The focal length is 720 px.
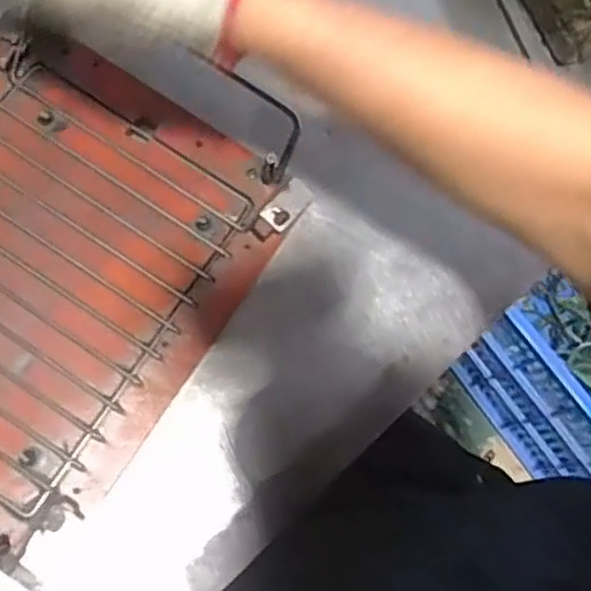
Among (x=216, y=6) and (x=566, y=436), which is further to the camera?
(x=566, y=436)

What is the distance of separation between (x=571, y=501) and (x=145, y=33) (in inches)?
10.37

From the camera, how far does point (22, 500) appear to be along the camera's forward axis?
43.0 centimetres

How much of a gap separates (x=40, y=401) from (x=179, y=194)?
16.1cm

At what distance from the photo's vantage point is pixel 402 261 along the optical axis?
50.5 centimetres

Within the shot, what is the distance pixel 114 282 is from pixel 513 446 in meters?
0.876

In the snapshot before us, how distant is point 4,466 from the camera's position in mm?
432

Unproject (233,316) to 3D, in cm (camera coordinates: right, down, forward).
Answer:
(-4.2, 1.4, 47.7)

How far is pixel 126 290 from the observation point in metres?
0.466

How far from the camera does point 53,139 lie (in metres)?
0.481

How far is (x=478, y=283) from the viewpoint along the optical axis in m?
0.519

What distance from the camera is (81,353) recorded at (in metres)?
0.452

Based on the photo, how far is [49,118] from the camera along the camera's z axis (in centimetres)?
48.2

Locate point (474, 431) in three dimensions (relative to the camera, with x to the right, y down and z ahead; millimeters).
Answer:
(286, 218, 1192)

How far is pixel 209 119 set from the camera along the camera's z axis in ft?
1.693

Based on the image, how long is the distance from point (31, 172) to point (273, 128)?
6.65 inches

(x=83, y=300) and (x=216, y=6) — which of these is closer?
(x=216, y=6)

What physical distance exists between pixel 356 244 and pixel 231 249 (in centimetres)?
8.9

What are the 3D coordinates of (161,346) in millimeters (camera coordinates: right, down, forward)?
(-87, 32, 460)

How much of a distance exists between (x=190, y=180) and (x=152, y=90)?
7.2 centimetres

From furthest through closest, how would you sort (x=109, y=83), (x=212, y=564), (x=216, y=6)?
(x=109, y=83)
(x=212, y=564)
(x=216, y=6)

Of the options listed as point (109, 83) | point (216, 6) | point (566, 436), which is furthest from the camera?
point (566, 436)
